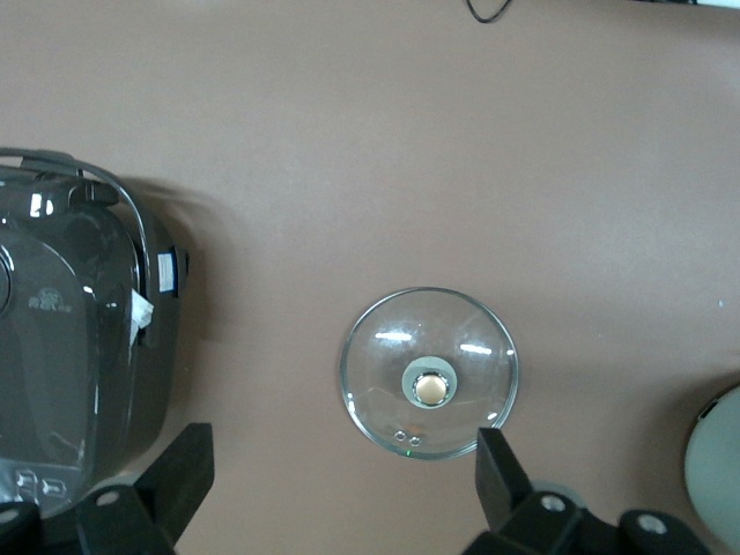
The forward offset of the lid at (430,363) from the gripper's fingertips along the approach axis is 40.8 cm.
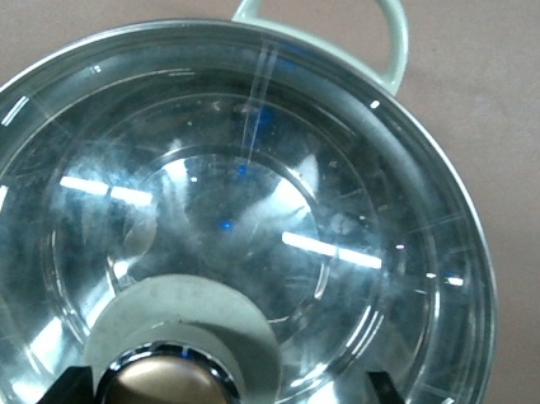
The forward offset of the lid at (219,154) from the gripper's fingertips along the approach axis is 10.6 cm.
